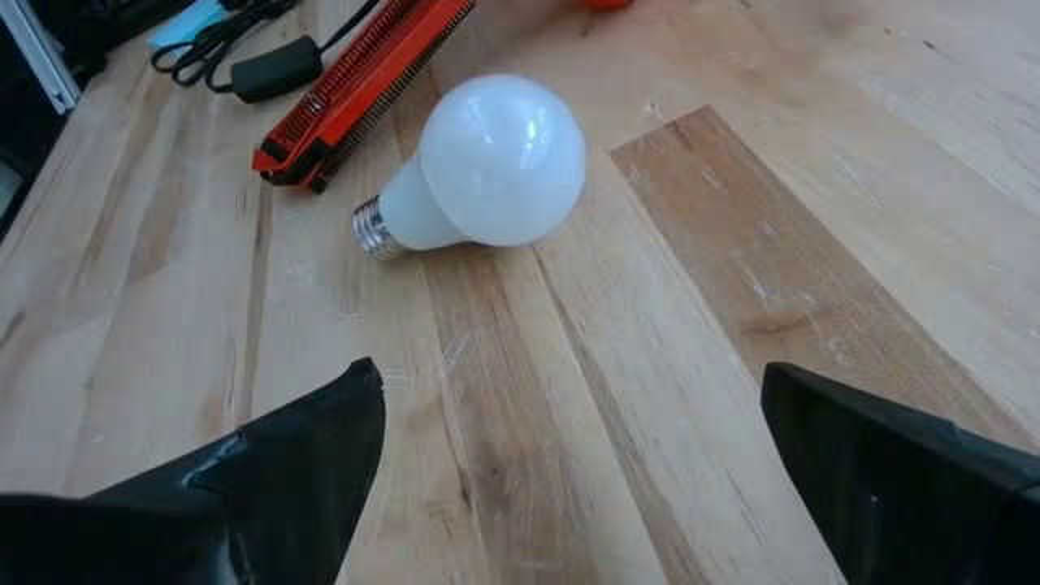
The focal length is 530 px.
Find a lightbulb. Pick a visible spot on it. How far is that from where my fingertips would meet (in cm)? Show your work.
Where the fingertips would meet: at (578, 385), depth ≈ 10.9 cm
Lightbulb: at (485, 187), depth ≈ 16.4 cm
Ahead = object depth − fingertip depth = 16.4 − 10.9 = 5.5 cm
Right of the fingertips ≈ -2.4 cm
Down from the fingertips ≈ -5.2 cm
Straight-line distance = √(ahead² + right² + down²) = √(5.5² + (-2.4)² + (-5.2)²) = 7.9 cm
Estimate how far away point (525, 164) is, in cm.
16.2
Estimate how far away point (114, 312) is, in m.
0.277
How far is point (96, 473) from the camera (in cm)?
21.5
